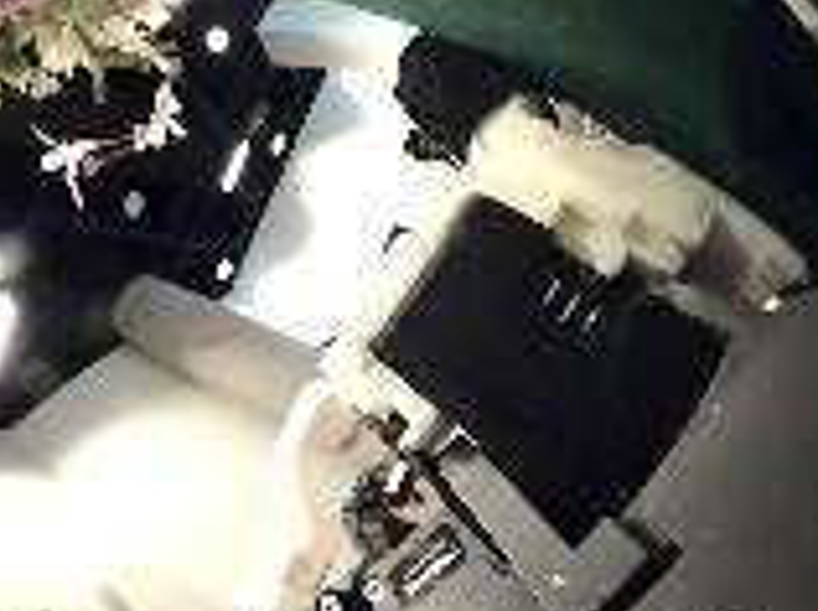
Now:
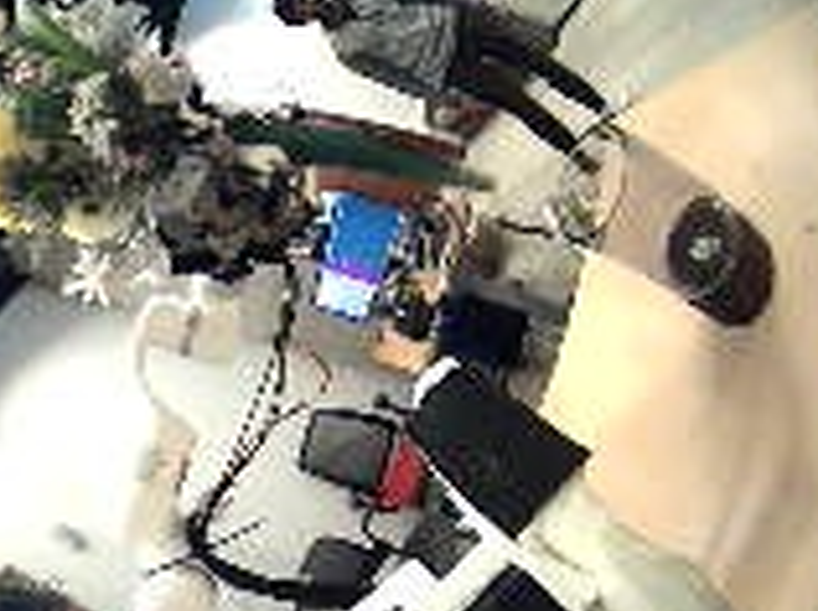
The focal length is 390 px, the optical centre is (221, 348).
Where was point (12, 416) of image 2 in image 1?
[82, 466]
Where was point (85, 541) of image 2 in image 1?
[127, 608]
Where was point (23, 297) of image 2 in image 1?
[117, 358]
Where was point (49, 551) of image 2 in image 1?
[91, 609]
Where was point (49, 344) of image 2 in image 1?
[136, 407]
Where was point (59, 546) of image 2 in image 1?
[100, 606]
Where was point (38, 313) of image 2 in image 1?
[131, 375]
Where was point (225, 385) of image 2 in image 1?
[294, 487]
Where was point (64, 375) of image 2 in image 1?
[140, 440]
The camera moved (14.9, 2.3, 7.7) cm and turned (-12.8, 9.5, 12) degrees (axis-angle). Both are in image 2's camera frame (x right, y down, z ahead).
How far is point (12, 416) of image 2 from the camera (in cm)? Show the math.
Match in image 1: (82, 466)
Lens distortion: too large to triangulate
Depth ≈ 231.6 cm
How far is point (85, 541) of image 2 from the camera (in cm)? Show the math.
Match in image 1: (127, 608)
Lens distortion: too large to triangulate
Depth ≈ 172.9 cm
